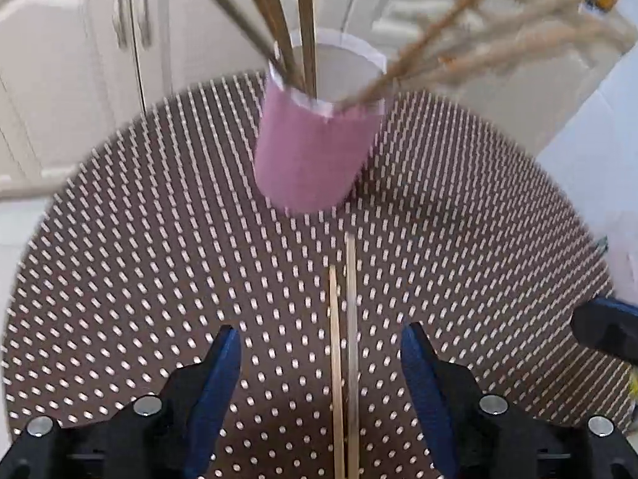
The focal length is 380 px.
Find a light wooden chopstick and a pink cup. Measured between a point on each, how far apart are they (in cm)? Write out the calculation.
Light wooden chopstick: at (333, 282), depth ~ 26.4 cm
Pink cup: at (312, 149), depth ~ 22.6 cm
Gap in the image plane ~ 8.6 cm
Depth gap = 26.4 - 22.6 = 3.8 cm
Distance = sqrt(gap in the image plane**2 + depth gap**2) = sqrt(8.6**2 + 3.8**2) = 9.4 cm
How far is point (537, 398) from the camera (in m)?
0.25
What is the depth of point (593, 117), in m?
0.90
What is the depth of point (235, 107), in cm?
32.8
